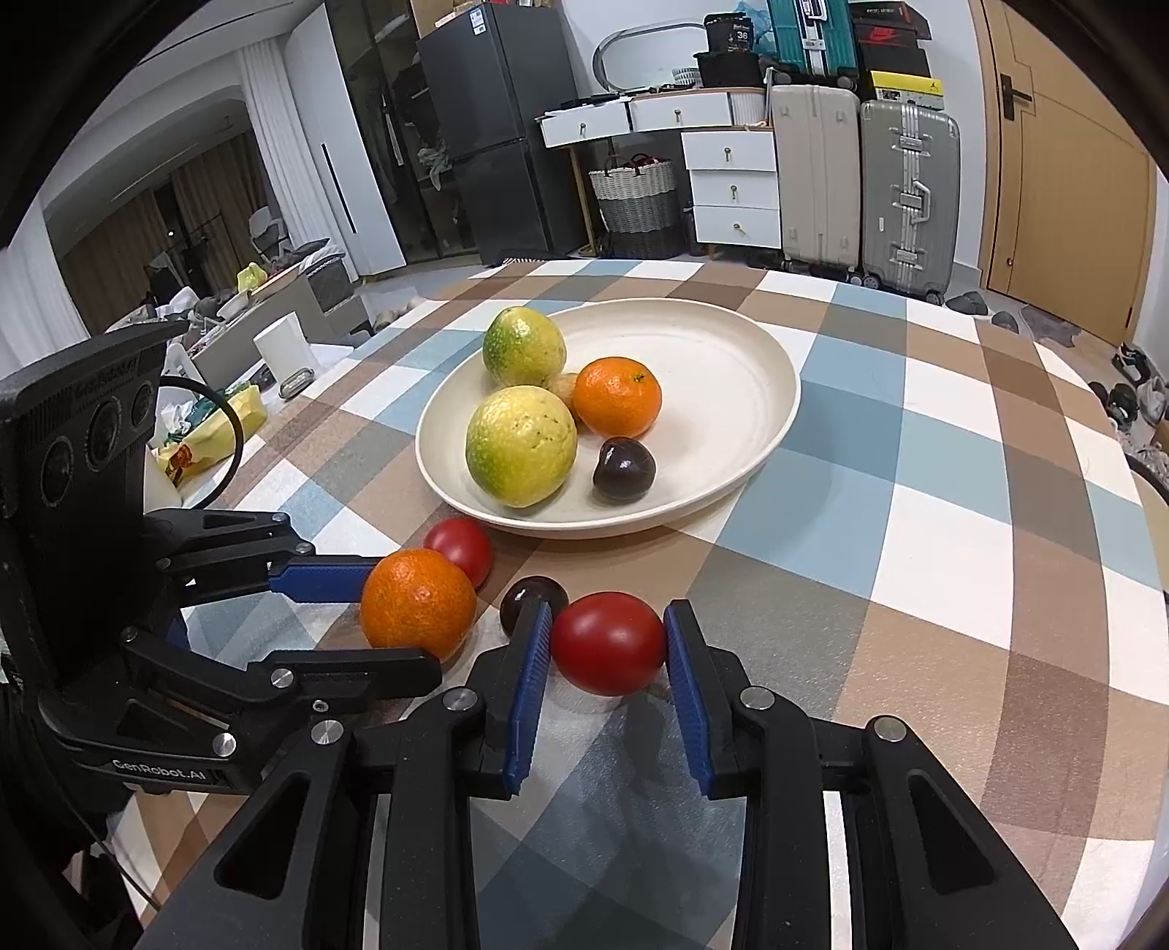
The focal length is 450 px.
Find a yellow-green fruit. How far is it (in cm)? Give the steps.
Position in the image: (521, 433)
Opposite edges: (486, 491), (556, 397)
Size in the image = √((556 − 486)² + (491 − 397)²) = 117 px
Physical size ≈ 4.9 cm
Depth = focal length × physical size / size in the image = 450 × 4.9 / 117 = 18.8 cm
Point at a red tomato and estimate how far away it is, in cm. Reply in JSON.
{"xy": [606, 638], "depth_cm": 11.0}
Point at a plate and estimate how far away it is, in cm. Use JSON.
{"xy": [728, 381], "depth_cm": 23.9}
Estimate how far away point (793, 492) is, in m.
0.19
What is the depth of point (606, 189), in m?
1.69
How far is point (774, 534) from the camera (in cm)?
17.4
